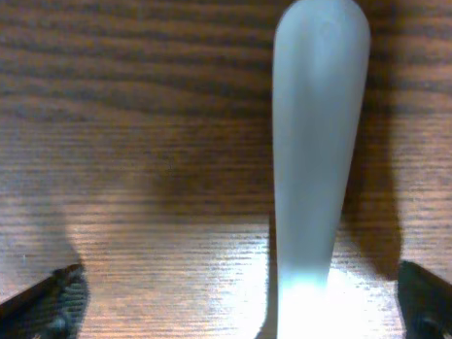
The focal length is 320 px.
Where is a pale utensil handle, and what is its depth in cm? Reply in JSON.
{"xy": [320, 139], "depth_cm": 7.5}
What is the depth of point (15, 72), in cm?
7.8
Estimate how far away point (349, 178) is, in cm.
9.0
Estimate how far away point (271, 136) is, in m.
0.086
